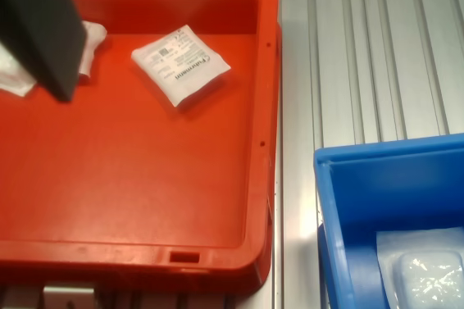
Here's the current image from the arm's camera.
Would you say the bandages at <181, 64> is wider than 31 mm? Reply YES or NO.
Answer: YES
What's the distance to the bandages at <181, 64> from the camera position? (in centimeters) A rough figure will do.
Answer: 51
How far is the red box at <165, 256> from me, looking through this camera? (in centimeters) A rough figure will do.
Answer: 36
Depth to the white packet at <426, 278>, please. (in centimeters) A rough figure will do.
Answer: 38
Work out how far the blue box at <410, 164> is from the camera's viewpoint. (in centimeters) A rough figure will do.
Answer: 35
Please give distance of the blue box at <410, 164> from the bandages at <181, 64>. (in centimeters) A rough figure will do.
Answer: 26
